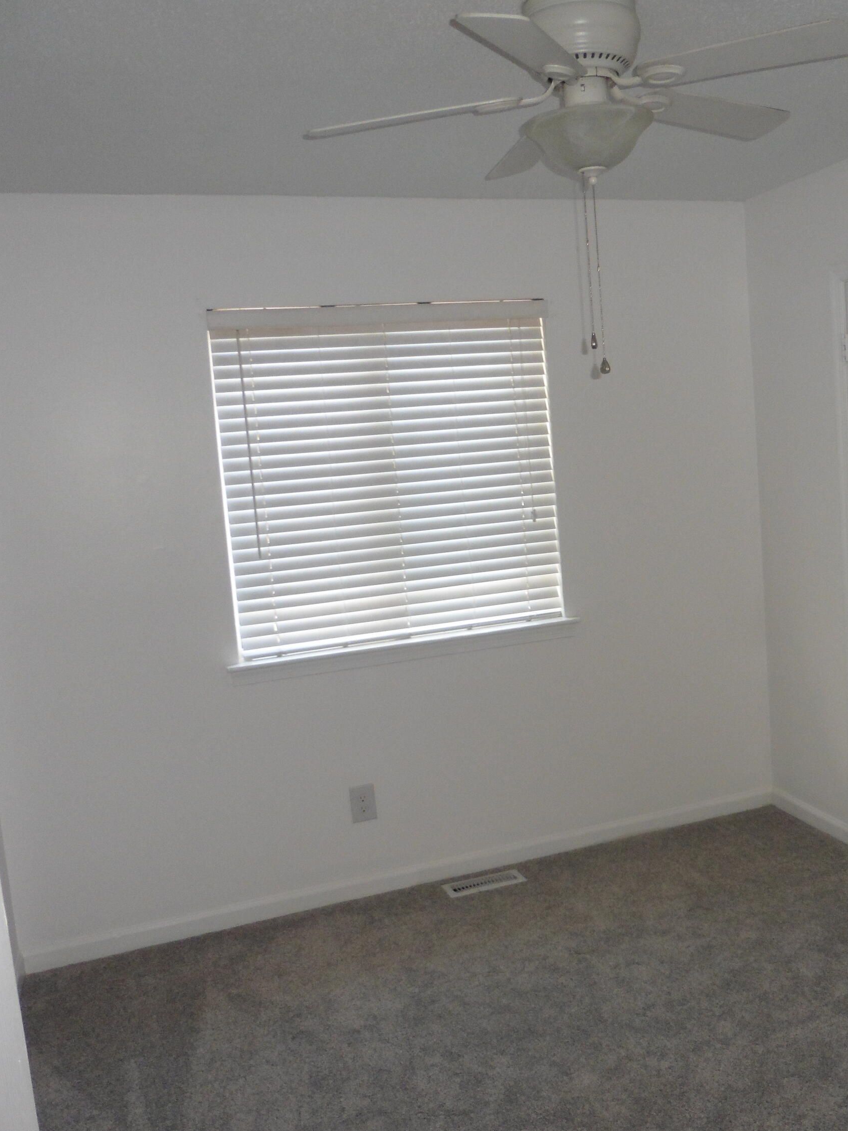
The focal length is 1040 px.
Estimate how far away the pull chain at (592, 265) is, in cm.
205.8
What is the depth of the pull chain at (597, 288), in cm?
206.9
